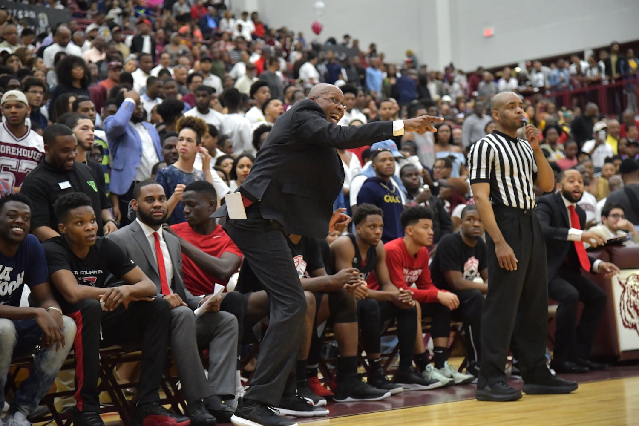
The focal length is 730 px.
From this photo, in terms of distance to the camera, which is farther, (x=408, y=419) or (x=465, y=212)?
(x=465, y=212)

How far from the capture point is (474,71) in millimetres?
21953

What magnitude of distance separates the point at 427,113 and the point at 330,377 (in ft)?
19.5

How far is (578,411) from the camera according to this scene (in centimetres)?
401

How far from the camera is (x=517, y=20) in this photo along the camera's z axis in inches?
851

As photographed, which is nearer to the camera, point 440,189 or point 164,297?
point 164,297

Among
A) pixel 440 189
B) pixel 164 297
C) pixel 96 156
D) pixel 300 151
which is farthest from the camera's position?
pixel 440 189

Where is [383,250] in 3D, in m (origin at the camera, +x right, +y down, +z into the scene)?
(0.51, 0.30, 5.80)

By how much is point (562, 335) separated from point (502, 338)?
5.07 ft

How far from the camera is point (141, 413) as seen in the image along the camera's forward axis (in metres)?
4.22

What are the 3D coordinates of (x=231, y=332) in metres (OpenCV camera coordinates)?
(-0.56, 0.76, 4.66)

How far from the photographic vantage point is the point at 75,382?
414 cm

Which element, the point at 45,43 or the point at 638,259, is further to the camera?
the point at 45,43

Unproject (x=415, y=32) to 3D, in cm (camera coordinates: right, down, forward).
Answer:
(301, -570, 2303)

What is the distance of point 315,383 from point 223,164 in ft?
8.90

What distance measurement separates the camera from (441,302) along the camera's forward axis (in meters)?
5.87

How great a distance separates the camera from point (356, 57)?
56.1 feet

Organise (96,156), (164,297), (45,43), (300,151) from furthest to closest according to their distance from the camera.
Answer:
(45,43) → (96,156) → (164,297) → (300,151)

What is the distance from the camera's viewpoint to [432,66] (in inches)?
885

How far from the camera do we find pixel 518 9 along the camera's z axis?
21.6 m

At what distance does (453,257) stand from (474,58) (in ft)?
57.0

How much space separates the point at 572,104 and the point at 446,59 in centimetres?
614

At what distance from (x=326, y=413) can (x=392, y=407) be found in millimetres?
480
